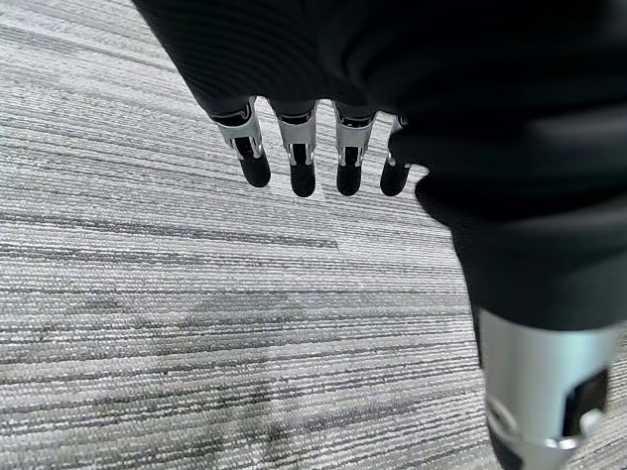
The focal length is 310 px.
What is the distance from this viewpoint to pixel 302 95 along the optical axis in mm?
88

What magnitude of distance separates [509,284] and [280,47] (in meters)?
0.071

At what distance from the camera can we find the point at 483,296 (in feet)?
0.216

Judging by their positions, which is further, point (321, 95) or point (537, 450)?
point (321, 95)

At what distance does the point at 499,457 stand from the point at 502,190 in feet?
0.226

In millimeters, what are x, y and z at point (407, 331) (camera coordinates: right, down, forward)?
(103, 106, 333)

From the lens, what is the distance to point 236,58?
0.261 feet

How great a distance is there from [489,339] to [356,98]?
0.072 metres

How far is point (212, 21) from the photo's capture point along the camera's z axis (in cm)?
7.1

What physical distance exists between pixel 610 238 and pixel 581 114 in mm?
20

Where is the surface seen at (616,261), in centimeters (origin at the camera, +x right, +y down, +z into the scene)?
(5.1, 0.4, 5.0)

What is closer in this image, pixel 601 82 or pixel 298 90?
pixel 601 82

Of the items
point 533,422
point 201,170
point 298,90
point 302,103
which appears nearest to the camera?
point 533,422

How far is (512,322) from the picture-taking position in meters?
0.062

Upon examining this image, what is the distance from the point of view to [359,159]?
0.173 m

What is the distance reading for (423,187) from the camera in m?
0.071

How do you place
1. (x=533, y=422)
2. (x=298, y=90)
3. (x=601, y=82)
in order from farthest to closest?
(x=298, y=90) → (x=533, y=422) → (x=601, y=82)

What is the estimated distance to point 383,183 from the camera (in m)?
0.196

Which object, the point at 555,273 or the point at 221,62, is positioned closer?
the point at 555,273

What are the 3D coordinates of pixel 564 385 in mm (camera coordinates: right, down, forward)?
(51, 30, 60)

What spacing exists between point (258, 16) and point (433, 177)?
0.163ft

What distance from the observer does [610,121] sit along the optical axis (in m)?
0.044

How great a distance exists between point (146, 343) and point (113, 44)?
0.440 metres
